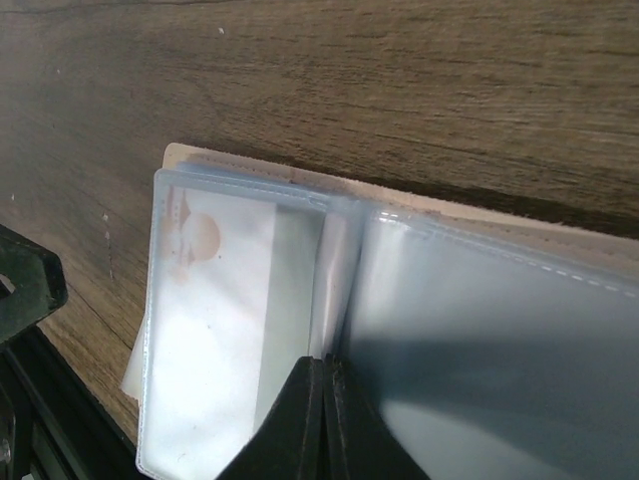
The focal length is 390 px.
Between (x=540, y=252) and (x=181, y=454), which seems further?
(x=181, y=454)

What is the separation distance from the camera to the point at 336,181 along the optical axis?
0.097m

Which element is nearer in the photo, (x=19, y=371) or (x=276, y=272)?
(x=276, y=272)

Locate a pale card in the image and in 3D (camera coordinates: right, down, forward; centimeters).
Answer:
(214, 330), at (-2.9, 2.5, 10.7)

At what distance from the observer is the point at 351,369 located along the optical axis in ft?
0.278

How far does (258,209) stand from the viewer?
0.317 ft

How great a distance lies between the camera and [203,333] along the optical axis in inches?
4.28

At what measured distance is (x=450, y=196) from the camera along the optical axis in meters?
0.080

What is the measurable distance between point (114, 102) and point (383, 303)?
0.500ft

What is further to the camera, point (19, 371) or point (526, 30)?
point (19, 371)

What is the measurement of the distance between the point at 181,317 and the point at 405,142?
3.09 inches

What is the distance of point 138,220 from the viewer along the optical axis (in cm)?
15.8

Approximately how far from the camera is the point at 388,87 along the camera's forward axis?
0.088 metres

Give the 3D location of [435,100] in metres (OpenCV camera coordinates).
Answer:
(0.024, -0.029, 0.081)

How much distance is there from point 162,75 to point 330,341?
118 millimetres

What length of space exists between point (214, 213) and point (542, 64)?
0.080 meters

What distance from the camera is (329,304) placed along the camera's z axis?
0.086 m

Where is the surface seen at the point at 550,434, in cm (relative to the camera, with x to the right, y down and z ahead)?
(3.8, 3.2, 6.4)
